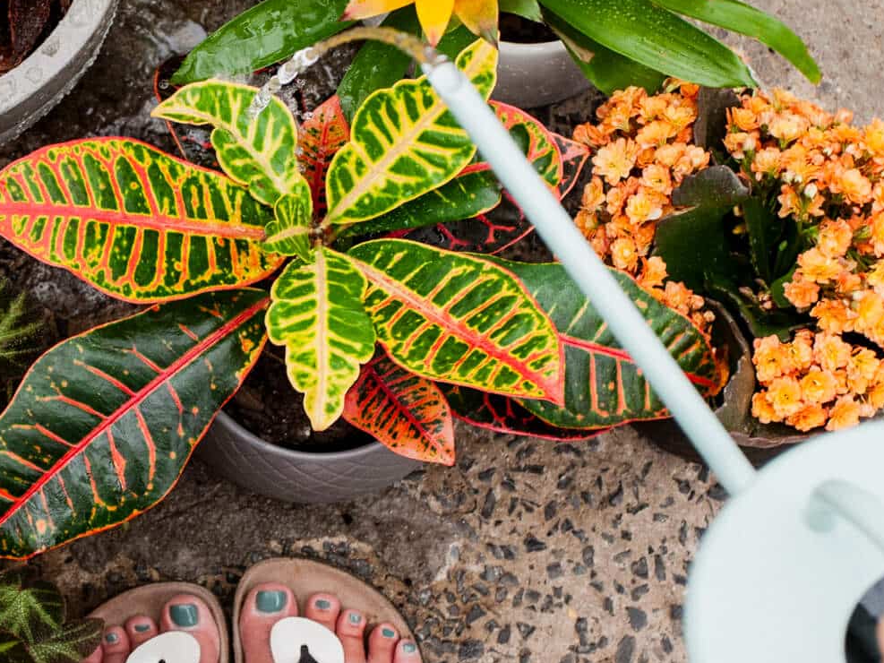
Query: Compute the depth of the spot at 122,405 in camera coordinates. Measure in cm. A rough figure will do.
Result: About 83 cm.
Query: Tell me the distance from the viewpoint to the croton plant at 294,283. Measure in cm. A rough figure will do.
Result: Close to 79 cm.
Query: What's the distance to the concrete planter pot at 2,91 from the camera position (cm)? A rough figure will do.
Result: About 91 cm from the camera.
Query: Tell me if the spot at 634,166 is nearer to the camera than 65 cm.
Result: No
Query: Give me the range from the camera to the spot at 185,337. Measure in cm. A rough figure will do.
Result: 85 cm from the camera.
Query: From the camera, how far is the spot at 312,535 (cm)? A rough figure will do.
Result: 110 cm.
